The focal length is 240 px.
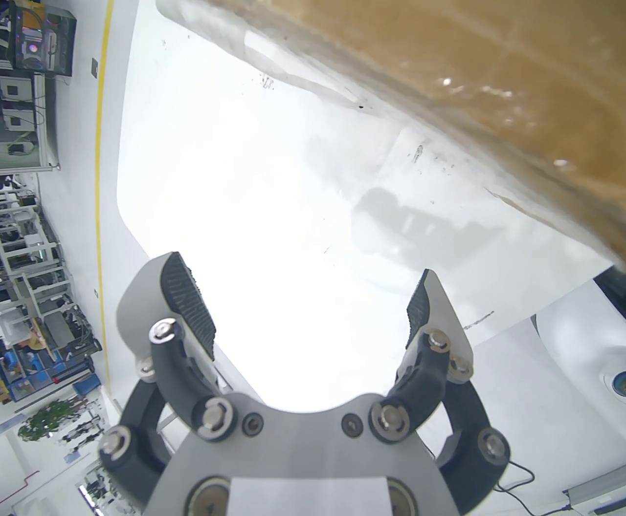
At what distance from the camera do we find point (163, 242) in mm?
426

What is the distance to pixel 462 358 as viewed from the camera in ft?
0.26

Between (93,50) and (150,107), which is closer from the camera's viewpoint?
(150,107)

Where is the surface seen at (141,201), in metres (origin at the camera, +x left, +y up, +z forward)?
(0.309, 0.110, 0.428)

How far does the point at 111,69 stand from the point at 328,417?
7.375ft

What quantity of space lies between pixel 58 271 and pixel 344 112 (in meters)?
5.05

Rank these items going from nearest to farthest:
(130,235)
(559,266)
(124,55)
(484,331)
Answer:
(559,266), (484,331), (124,55), (130,235)

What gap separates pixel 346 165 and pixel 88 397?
250.24 inches

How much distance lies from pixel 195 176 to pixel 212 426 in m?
0.34

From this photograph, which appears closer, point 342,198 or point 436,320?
point 436,320

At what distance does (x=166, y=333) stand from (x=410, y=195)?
193 millimetres

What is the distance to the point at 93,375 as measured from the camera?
4.13 m

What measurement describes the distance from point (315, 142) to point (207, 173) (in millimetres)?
168

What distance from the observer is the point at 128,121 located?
376 mm

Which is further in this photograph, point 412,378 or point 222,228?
point 222,228

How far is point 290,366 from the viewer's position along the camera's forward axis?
33.7cm

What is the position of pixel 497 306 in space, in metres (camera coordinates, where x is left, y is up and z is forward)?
(-0.154, -0.037, 0.180)

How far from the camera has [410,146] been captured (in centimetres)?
18.0

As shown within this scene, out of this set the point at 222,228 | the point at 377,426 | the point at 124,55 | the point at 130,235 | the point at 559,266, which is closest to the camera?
the point at 377,426

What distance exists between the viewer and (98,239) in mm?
2283

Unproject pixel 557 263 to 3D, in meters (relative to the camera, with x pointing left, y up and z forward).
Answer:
(-0.178, -0.002, 0.151)

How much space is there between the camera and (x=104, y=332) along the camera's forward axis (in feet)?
10.23

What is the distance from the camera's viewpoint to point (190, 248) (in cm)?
38.4
